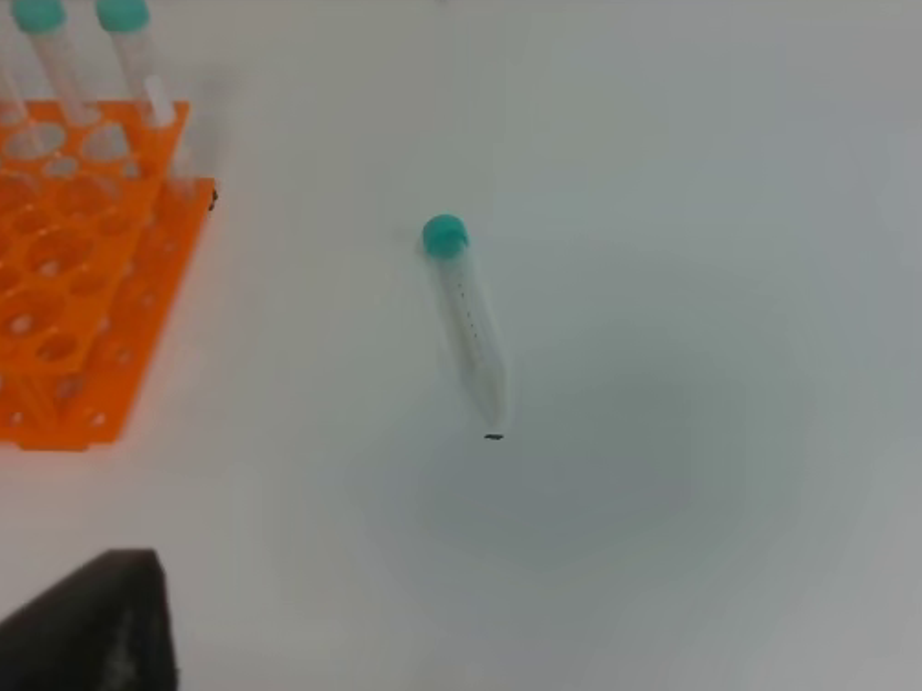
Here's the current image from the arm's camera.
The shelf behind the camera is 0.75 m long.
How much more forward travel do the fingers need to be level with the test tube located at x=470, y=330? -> 37.5 centimetres
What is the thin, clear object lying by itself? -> A capped test tube
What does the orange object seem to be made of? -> It seems to be made of plastic.
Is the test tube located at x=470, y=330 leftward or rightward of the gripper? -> Left
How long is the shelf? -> 0.75 m
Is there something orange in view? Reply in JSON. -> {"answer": "yes"}
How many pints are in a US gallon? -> There are 8 US pints in a US gallon.
